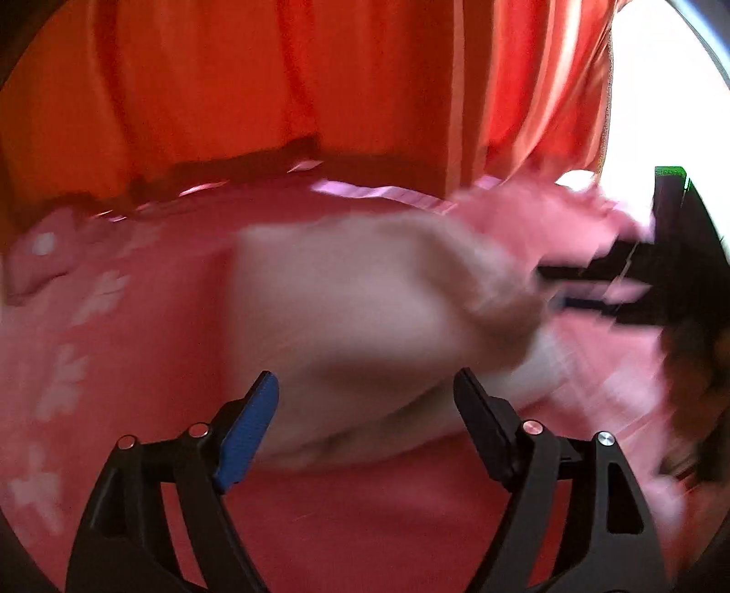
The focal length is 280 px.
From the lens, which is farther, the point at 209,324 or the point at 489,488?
the point at 209,324

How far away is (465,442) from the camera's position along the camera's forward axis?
0.186 metres

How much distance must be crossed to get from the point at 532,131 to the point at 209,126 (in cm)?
70.4

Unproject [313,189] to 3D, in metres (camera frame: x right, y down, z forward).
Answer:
(-0.086, -0.193, 0.463)

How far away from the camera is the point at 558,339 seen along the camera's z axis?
10.10 inches

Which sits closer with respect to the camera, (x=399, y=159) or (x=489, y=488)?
(x=489, y=488)

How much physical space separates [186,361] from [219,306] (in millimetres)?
71

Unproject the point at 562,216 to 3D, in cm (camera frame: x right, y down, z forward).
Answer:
(44.3, -18.5, 48.9)

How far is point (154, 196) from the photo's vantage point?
409mm

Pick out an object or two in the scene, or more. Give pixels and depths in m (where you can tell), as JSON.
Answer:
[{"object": "pink blanket", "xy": [365, 525], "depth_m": 0.145}, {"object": "small cream knitted sweater", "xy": [365, 329]}]

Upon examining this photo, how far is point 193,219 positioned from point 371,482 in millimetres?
446

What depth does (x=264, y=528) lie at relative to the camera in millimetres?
136

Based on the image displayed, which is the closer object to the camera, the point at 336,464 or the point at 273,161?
the point at 336,464

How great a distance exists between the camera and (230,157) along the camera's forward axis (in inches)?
16.82

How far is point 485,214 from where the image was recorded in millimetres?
435

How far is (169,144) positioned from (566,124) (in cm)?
110.5

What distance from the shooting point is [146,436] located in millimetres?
166

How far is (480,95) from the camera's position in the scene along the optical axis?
372mm
